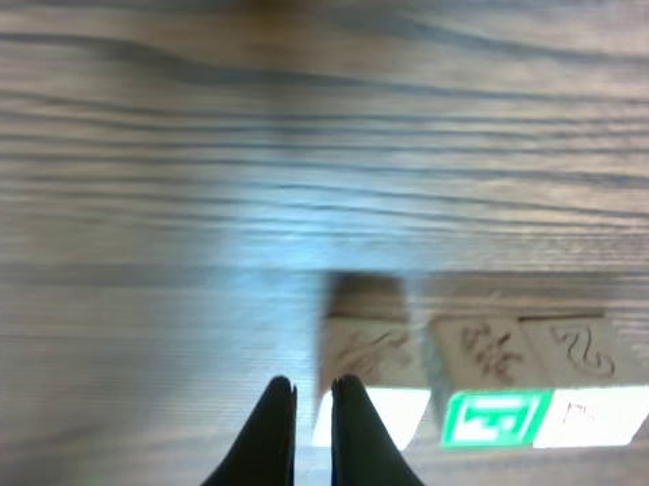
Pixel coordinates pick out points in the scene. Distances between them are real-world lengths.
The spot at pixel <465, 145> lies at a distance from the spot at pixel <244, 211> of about 6.3 cm.
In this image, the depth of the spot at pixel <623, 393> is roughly 13.1 cm.
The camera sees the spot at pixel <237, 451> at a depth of 6.3 cm.
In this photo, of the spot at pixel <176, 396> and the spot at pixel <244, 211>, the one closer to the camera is the spot at pixel <244, 211>.
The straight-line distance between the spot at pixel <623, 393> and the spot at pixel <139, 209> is 15.1 cm.
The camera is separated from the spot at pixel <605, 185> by 12.4 cm.
